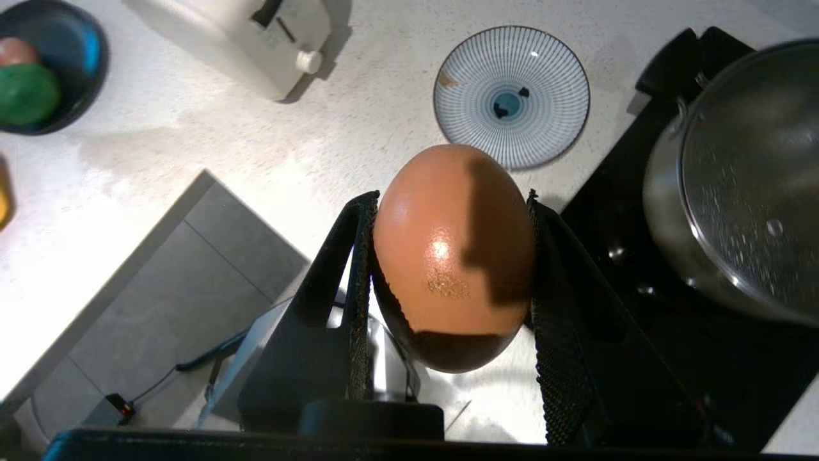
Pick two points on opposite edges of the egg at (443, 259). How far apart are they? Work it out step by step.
Physical size ≈ 3.9 cm
Endpoints: (377, 264), (534, 253)
Size in the image = √((534 − 377)² + (264 − 253)²) = 157 px
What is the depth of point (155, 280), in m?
1.410
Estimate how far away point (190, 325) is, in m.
1.386
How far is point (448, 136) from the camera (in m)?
0.489
